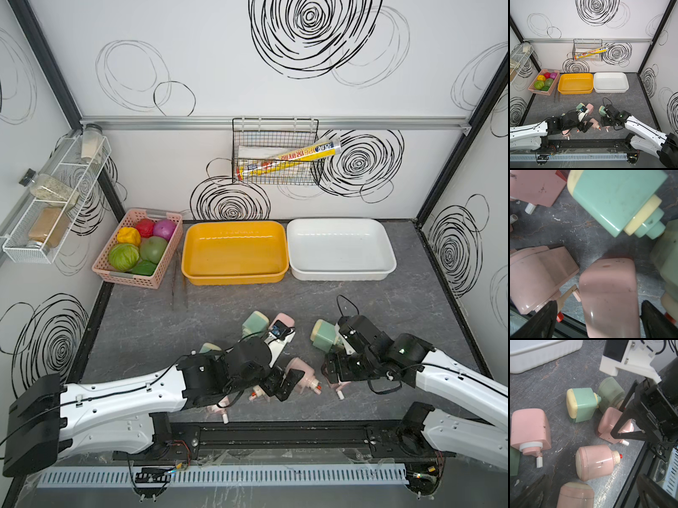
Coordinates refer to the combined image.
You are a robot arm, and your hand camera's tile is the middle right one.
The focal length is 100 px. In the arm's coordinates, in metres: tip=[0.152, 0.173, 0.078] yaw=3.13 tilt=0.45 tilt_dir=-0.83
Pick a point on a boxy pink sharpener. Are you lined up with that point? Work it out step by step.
Boxy pink sharpener: pixel (609, 291)
Spot straight below the gripper: (599, 305)
Gap right in the picture ≈ 0.010 m
Gap up in the picture ≈ 0.019 m
Picture right, in the arm's axes = (cos(yaw), sin(yaw)) = (cos(3.13), sin(3.13)) = (-1.000, 0.012)
Picture up, in the arm's axes = (-sin(yaw), cos(yaw)) = (-0.012, -1.000)
Move = gap right * picture right + gap up * picture up = 0.010 * (-1.000, 0.012) + 0.019 * (-0.012, -1.000) = (-0.010, -0.019) m
Goal = tip + move = (0.152, 0.173) + (-0.010, -0.019) = (0.142, 0.154) m
Distance to move = sqrt((-0.010)^2 + (-0.019)^2) = 0.021 m
Lined up (within 0.02 m)? 0.021 >= 0.02, so no
